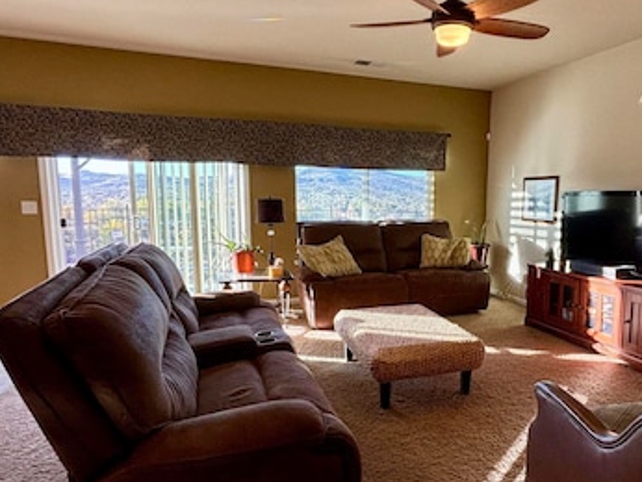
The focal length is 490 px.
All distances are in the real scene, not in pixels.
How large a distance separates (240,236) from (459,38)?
135 inches

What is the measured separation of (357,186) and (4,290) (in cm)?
358

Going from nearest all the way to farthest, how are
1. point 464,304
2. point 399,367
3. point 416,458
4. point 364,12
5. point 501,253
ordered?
point 416,458
point 399,367
point 364,12
point 464,304
point 501,253

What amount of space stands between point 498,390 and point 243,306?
1843mm

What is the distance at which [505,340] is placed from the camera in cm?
404

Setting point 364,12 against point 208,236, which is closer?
point 364,12

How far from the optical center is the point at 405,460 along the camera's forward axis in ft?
7.52

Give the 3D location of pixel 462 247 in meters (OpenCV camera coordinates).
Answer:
(1.59, 0.08, 5.20)

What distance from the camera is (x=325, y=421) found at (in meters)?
1.71

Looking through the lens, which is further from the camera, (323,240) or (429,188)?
(429,188)

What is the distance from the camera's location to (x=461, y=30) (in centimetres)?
278

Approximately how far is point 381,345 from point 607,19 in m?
2.96

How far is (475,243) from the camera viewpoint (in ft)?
18.9

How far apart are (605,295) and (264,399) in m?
2.90

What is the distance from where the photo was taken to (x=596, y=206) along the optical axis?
3833 millimetres

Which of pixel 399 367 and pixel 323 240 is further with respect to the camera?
pixel 323 240

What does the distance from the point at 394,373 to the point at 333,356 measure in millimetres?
1139

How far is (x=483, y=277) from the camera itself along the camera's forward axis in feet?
16.3

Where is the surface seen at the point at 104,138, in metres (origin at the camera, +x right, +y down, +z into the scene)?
(-1.93, -0.93, 5.06)

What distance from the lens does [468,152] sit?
607 cm

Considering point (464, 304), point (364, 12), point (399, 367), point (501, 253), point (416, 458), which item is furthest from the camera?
point (501, 253)

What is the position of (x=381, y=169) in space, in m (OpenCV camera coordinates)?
(0.77, -0.84, 5.87)

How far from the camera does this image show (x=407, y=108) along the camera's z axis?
19.1ft
